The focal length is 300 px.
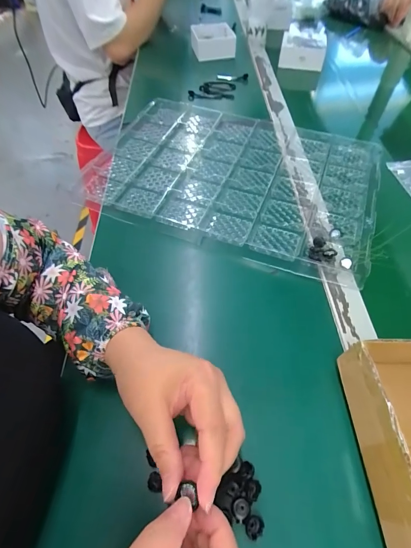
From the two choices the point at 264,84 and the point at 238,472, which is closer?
the point at 238,472

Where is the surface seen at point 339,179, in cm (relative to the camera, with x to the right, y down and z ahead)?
(22.4, -15.7, 50.5)

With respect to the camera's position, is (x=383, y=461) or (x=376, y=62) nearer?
(x=383, y=461)

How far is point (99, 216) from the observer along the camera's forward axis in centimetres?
45.9

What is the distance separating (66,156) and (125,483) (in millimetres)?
2099

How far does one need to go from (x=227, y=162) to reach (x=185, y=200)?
123 millimetres

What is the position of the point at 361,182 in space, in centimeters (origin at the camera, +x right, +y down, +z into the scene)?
(25.9, -15.2, 50.4)

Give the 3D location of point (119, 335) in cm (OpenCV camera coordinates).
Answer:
(-7.3, 5.2, 25.7)

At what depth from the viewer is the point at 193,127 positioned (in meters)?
0.594

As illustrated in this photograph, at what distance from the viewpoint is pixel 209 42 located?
31.83 inches

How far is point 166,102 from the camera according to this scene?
0.626m

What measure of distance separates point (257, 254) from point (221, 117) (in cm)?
35.3

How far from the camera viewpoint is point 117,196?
479 mm

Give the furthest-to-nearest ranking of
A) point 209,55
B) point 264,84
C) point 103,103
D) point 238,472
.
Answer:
point 103,103
point 209,55
point 264,84
point 238,472

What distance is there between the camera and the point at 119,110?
1.007m

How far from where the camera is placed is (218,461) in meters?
0.183

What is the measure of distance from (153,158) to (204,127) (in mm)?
137

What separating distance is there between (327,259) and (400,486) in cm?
24.6

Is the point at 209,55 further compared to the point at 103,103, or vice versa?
the point at 103,103

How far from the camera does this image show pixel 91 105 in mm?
1050

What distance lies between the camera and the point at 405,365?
318mm

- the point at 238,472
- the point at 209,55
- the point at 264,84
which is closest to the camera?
the point at 238,472

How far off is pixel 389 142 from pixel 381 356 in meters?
1.198
